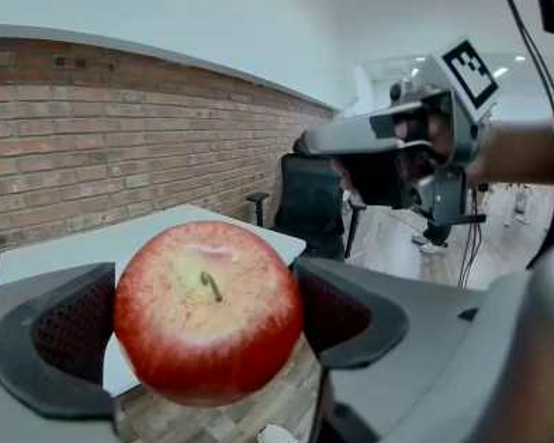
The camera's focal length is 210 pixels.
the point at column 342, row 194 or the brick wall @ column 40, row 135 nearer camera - The brick wall @ column 40, row 135.
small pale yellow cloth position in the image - No small pale yellow cloth visible.
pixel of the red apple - column 207, row 310
